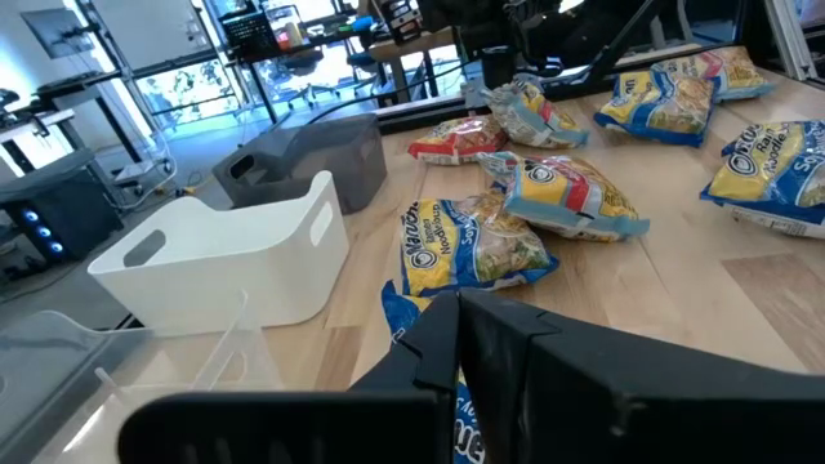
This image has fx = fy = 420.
The straight-line distance between the gripper tips and the blue-trimmed Maruchan packet at (766, 186) is 33cm.
Measured left/right from the fingertips, the white bin at (264, 250) sits 12cm to the left.
The forward distance from the fingertips along the approach axis to the white bin at (264, 250) is 19cm.
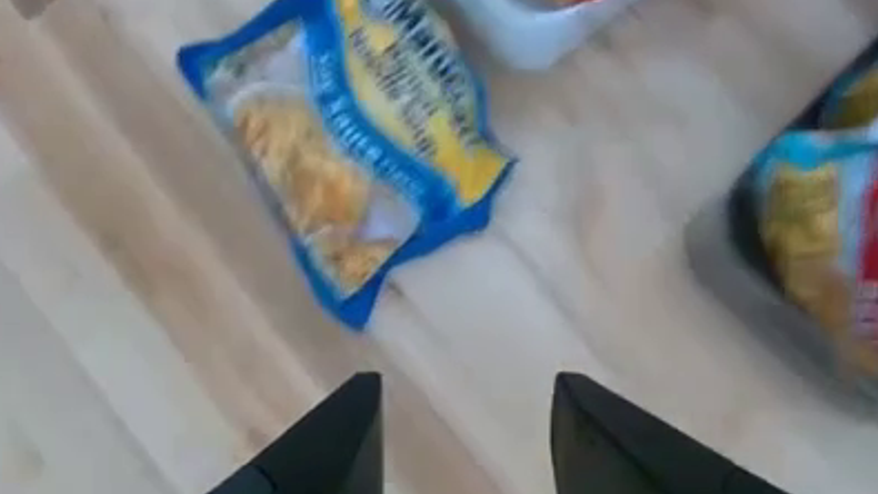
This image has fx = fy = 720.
The straight-line distance between the gripper tips and the blue-trimmed crinkly plastic noodle packet at (336, 87) is 24cm.
